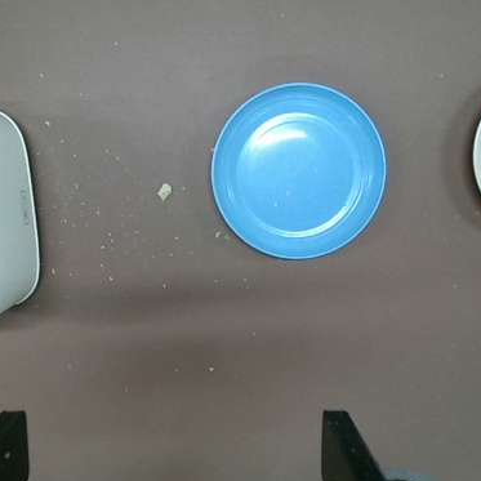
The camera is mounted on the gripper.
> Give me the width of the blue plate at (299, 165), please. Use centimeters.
I'd put it at 20.0 cm.
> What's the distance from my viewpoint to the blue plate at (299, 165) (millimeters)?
I'd say 583 mm.
